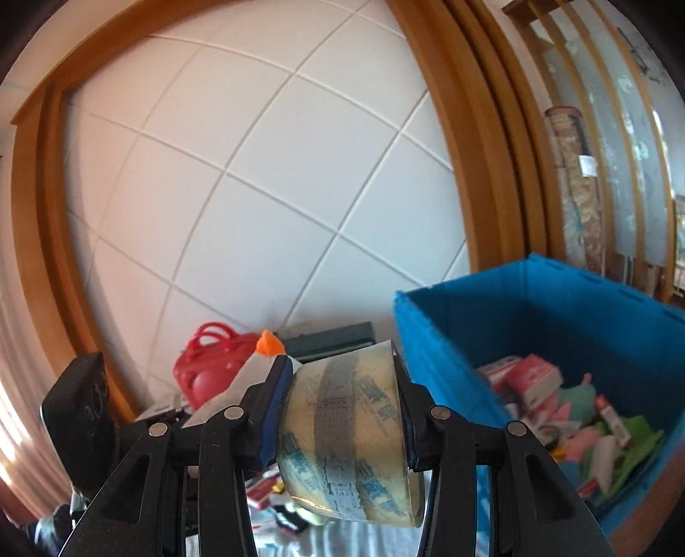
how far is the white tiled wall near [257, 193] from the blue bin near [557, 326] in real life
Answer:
~91.6 centimeters
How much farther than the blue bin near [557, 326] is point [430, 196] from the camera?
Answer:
Close to 36.9 centimeters.
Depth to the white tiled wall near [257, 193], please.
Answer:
Close to 76.2 centimeters.
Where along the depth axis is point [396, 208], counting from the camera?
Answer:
Roughly 83.0 centimeters.
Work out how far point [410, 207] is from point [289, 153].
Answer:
Straight line: 43.7 centimeters.
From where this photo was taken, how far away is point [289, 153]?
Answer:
Depth: 74.1 centimeters.
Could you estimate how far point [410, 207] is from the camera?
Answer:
Maybe 83.4 centimeters.
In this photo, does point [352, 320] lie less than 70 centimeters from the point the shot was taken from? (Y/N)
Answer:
N
